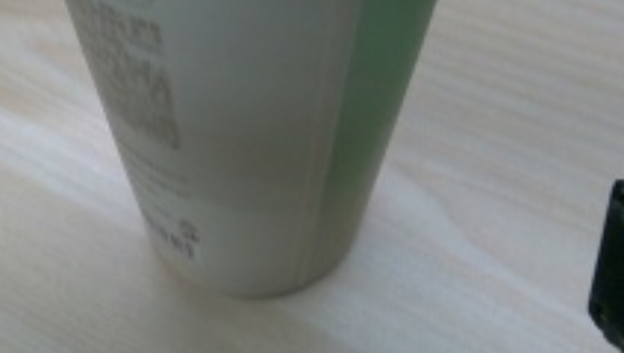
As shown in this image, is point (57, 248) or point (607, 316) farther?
point (57, 248)

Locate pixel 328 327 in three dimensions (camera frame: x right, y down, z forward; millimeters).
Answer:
(4, 49, 211)

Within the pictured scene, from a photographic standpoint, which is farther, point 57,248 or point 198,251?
point 57,248

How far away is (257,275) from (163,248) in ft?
0.11

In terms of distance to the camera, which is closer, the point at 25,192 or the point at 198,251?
the point at 198,251

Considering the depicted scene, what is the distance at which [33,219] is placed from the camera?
0.22 m

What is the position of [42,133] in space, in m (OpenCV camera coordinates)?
(-0.105, -0.017, 0.238)

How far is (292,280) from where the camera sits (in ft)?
0.67

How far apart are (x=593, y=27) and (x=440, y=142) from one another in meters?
0.09

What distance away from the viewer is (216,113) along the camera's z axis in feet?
0.40

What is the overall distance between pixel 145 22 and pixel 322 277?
133mm

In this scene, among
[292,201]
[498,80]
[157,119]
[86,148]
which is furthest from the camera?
[498,80]

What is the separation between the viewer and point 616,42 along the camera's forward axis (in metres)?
0.28

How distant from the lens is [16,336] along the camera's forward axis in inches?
7.85

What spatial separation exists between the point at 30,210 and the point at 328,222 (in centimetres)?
11.5

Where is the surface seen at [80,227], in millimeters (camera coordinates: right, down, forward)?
(-83, 19, 220)

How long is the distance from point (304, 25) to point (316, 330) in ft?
0.42

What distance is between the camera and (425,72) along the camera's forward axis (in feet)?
0.88

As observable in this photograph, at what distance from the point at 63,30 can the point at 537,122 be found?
0.20 metres

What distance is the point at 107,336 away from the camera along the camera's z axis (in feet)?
0.67

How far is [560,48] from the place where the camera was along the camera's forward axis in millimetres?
278

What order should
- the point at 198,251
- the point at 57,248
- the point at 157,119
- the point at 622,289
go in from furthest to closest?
1. the point at 57,248
2. the point at 198,251
3. the point at 157,119
4. the point at 622,289

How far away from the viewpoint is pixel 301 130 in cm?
13.1
